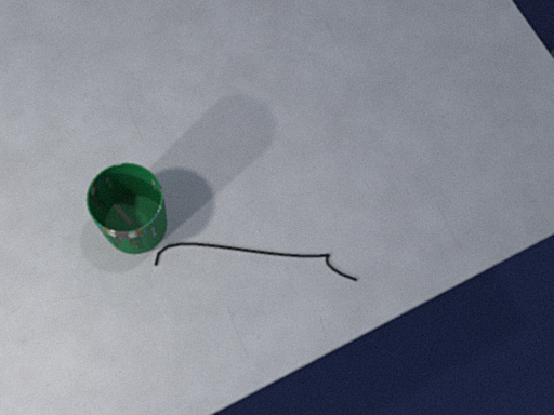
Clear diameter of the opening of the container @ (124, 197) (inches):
3.7
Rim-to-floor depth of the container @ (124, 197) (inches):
4.5
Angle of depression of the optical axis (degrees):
71
